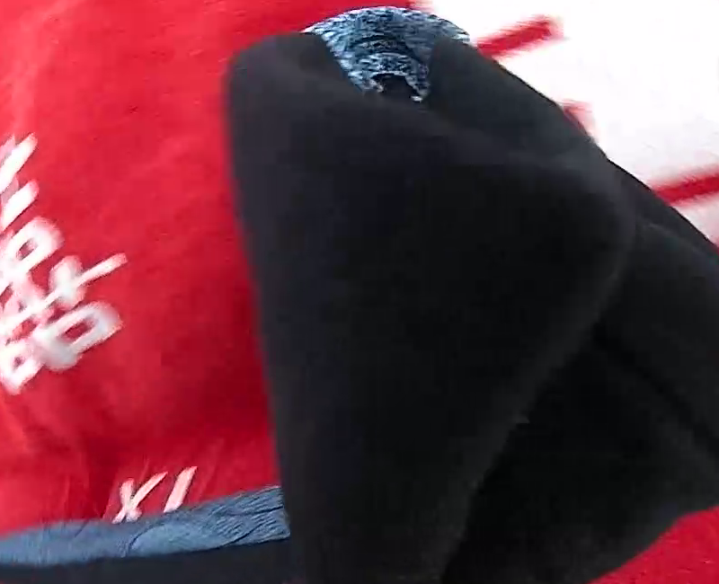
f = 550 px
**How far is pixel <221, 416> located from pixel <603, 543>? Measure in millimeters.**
318 millimetres

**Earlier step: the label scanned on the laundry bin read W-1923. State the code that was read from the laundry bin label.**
The laundry bin label read W-1923.

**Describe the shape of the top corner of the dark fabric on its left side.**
A rounded corner

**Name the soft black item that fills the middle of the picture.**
A folded piece of black fabric

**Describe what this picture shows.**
A folded black cloth lies over red fabric with white printed characters, with bluish-grey material showing at the top and lower left and a white area with red marks at the upper right.

